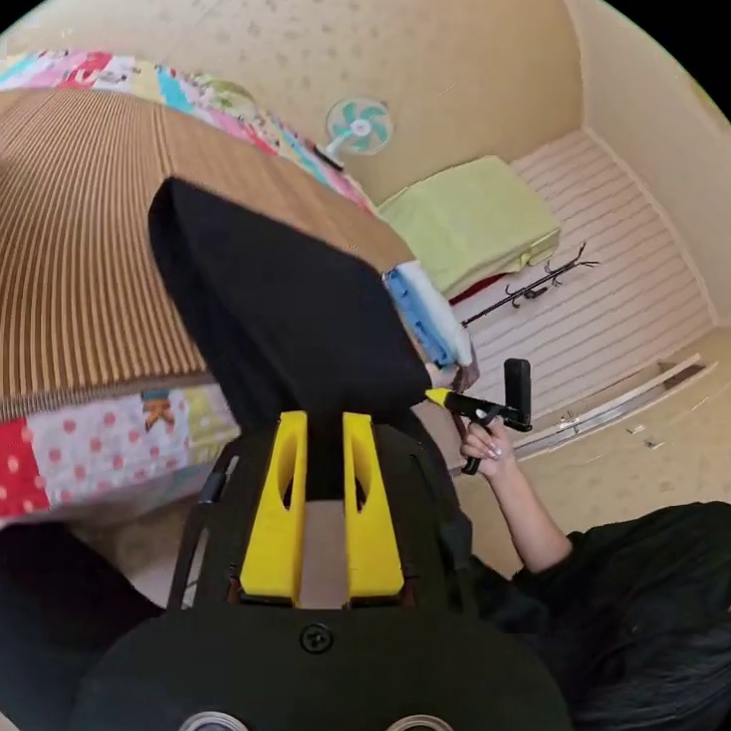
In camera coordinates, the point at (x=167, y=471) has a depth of 15.9 centimetres.
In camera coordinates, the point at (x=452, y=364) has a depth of 75.1 centimetres.
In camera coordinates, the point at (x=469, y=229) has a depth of 189.8 centimetres.
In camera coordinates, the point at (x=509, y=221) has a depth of 180.6 centimetres.
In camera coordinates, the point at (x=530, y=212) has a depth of 174.7 centimetres.
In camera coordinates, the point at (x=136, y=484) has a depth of 14.3 centimetres.
